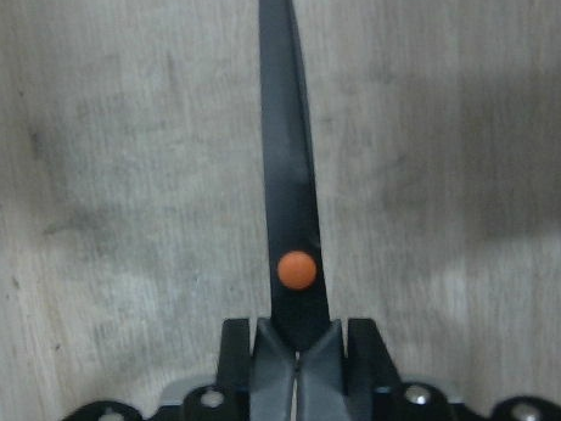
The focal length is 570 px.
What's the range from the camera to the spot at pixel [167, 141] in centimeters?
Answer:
It's 20cm away.
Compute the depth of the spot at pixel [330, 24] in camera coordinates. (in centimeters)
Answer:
Close to 19cm.
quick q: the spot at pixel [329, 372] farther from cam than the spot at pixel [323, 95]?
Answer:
Nope.
